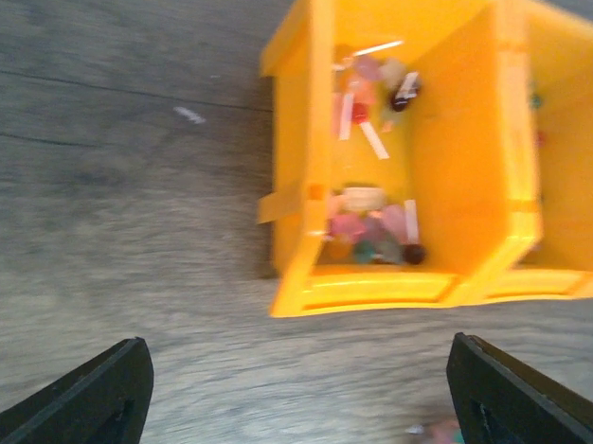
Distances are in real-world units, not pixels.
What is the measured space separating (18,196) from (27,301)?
0.050 meters

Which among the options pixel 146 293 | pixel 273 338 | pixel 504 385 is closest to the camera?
pixel 504 385

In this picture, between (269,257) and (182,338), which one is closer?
(182,338)

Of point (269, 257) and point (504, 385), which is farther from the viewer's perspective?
point (269, 257)

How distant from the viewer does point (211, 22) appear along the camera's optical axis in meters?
0.222

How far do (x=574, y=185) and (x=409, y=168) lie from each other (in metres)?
0.128

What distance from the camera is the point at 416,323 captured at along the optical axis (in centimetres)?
25.5

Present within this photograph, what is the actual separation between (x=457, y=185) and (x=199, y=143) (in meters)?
0.153

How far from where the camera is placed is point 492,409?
7.6cm

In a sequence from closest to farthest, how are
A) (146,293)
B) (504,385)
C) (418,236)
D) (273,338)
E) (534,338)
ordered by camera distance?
(504,385)
(146,293)
(273,338)
(418,236)
(534,338)

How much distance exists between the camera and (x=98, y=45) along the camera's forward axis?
0.197 meters

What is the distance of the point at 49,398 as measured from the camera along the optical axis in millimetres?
63

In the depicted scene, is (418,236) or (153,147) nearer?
(153,147)

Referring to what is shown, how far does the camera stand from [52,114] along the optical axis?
186 mm

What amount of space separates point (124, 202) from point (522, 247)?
211 millimetres

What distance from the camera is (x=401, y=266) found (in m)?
0.223

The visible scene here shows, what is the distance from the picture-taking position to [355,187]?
0.241 metres

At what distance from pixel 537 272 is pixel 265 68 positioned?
0.216 meters

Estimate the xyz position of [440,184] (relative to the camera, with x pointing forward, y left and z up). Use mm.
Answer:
(233, -90, 24)

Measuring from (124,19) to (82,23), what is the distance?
0.069 ft

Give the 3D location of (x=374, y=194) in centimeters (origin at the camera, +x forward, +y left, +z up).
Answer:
(24.5, -5.1, 1.8)

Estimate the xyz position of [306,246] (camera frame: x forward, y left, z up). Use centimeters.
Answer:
(15.3, -0.4, -1.0)

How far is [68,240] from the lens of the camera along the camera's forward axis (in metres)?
0.183
